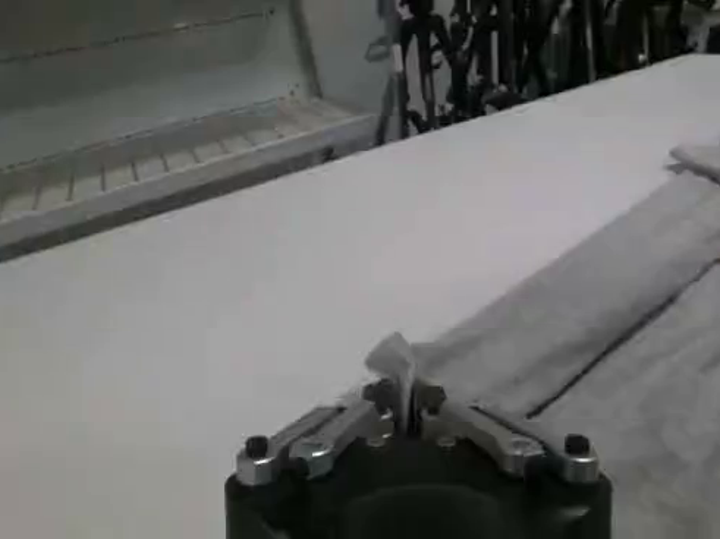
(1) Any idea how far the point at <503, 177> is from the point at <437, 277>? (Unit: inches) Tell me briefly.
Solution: The 3D distance between the point at <503, 177> and the point at <437, 277> comes to 7.7 inches.
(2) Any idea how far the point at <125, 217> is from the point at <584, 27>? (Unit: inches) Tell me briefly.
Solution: The 3D distance between the point at <125, 217> and the point at <584, 27> comes to 52.2 inches.
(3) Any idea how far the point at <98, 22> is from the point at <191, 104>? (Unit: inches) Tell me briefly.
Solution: The 3D distance between the point at <98, 22> and the point at <191, 104> comes to 9.6 inches.
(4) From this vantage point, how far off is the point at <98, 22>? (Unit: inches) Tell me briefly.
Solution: From where the picture was taken, the point at <98, 22> is about 41.7 inches away.
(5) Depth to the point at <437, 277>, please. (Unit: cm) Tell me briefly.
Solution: The point at <437, 277> appears at a camera distance of 36.1 centimetres.
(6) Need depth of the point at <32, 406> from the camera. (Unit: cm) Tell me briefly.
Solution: The distance between the lens and the point at <32, 406> is 31.0 centimetres.
